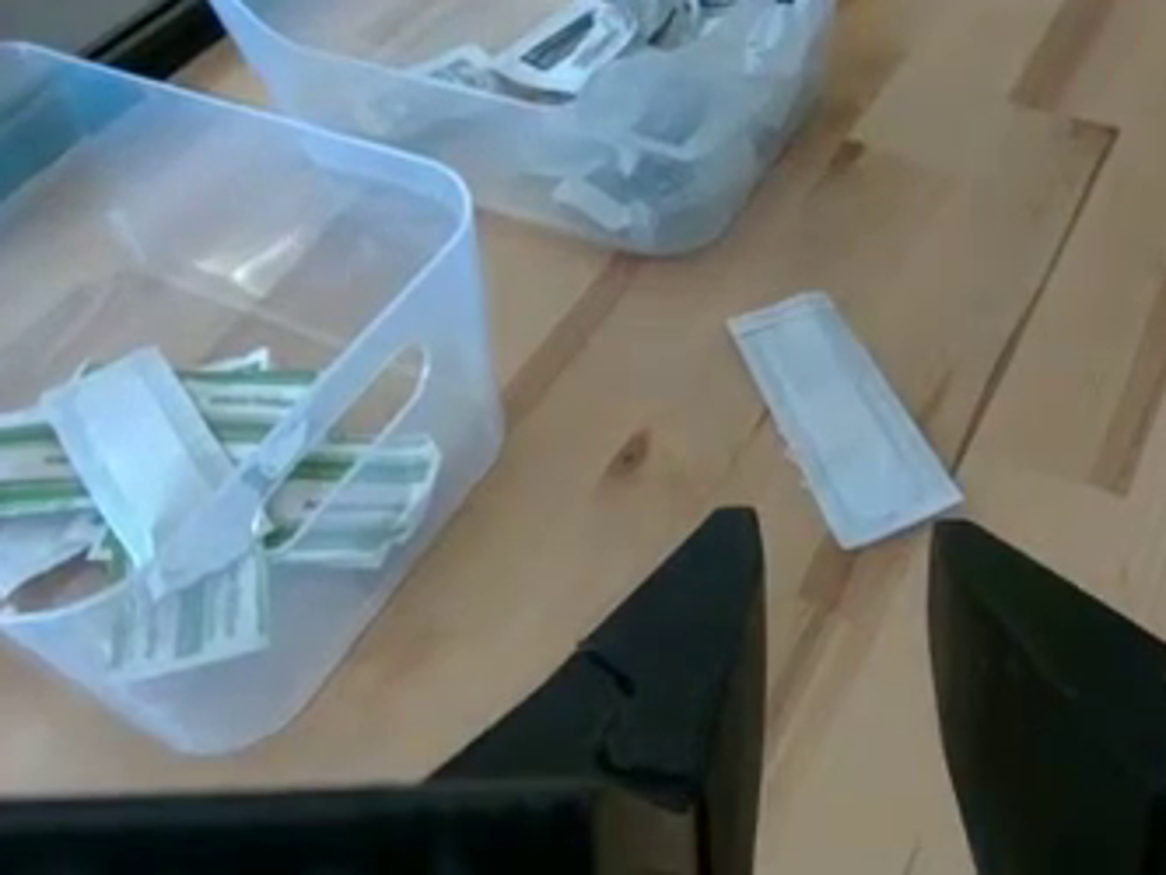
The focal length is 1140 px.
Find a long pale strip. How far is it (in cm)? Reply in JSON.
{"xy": [877, 481], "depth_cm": 30.6}
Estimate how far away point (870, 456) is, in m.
0.311
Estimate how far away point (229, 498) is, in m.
0.224
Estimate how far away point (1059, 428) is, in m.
0.315
